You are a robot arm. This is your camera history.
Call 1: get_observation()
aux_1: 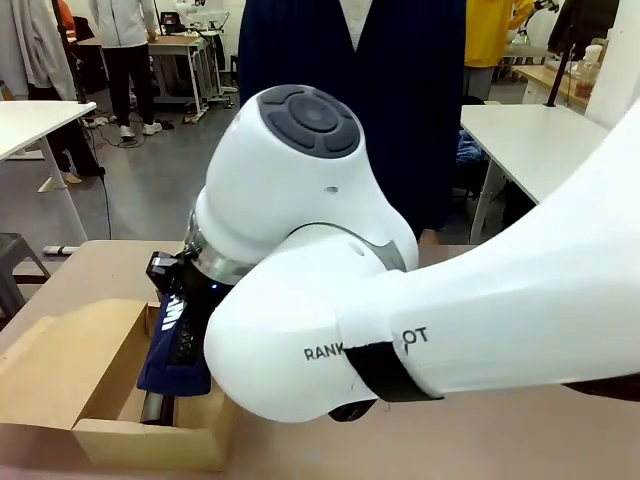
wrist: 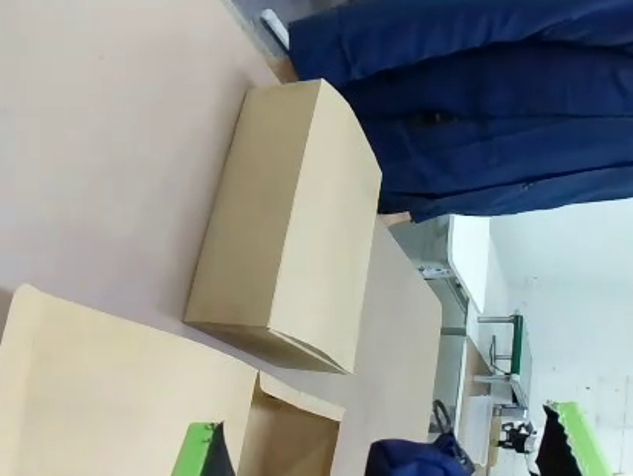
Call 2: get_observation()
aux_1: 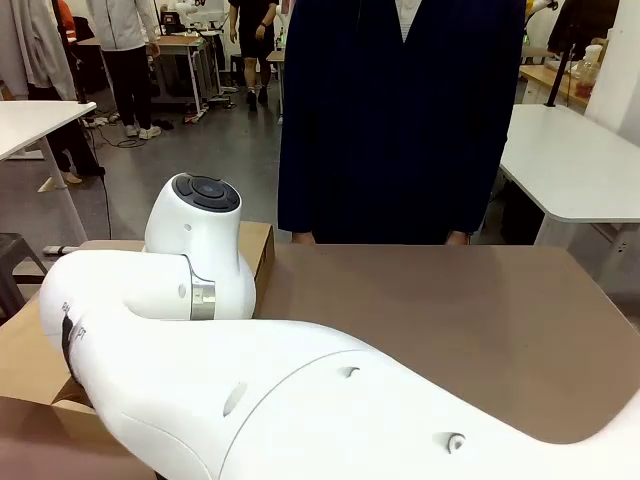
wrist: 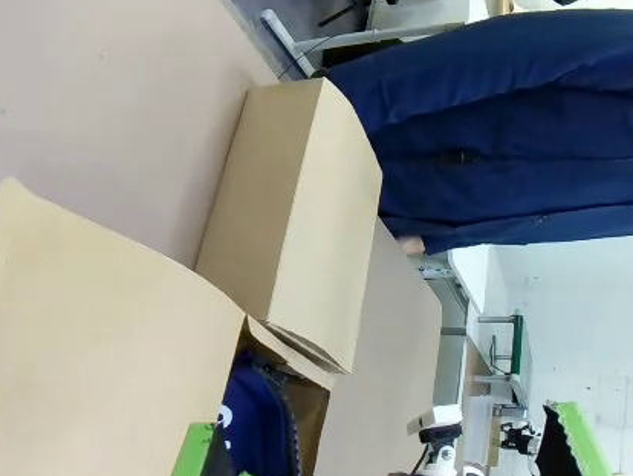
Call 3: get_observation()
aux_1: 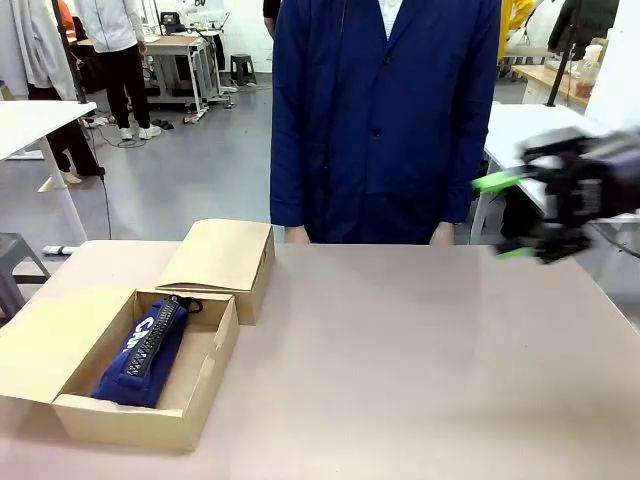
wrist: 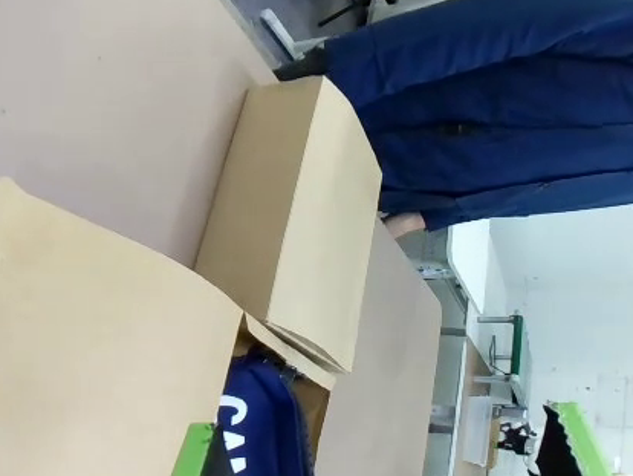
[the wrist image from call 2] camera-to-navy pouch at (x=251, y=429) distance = 41.8 centimetres
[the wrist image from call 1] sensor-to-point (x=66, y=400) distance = 27.0 centimetres
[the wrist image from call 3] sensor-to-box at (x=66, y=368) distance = 27.4 centimetres
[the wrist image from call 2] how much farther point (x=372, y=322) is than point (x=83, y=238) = 56.6 centimetres
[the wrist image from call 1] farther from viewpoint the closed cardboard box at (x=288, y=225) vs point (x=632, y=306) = point (x=632, y=306)
